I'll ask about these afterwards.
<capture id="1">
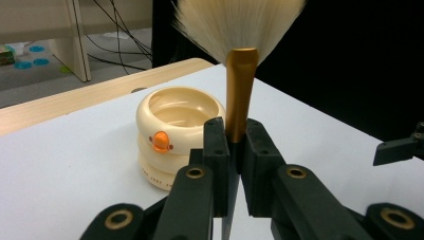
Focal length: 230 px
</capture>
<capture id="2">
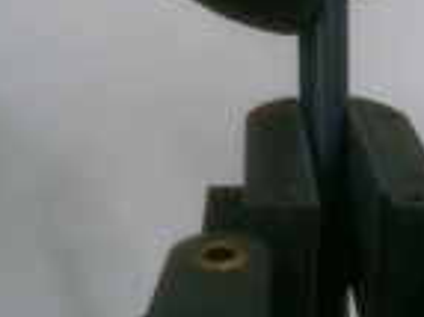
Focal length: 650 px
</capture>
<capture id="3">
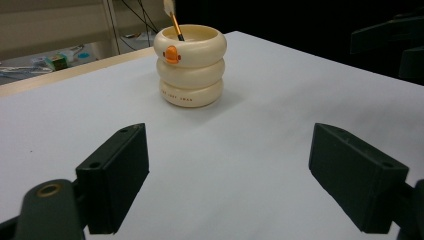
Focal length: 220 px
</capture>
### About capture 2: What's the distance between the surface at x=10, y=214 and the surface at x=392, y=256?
213 mm

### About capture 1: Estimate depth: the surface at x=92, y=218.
233 mm

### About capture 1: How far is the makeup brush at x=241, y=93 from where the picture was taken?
86 mm

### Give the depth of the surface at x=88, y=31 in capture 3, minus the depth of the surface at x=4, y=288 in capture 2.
1277 mm

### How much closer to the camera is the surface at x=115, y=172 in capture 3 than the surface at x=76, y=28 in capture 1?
1402 mm

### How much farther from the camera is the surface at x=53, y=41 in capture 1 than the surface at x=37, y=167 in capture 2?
1550 mm

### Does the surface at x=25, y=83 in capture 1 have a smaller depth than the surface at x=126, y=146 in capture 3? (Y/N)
N

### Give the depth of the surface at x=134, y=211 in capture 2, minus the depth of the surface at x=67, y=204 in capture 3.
205 mm

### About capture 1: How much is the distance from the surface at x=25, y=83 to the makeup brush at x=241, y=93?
1989 mm

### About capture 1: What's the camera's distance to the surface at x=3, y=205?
227 mm

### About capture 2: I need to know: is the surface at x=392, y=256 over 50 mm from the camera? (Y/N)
Y

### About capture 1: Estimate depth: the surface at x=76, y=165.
281 mm

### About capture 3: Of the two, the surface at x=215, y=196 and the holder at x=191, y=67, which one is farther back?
The holder at x=191, y=67

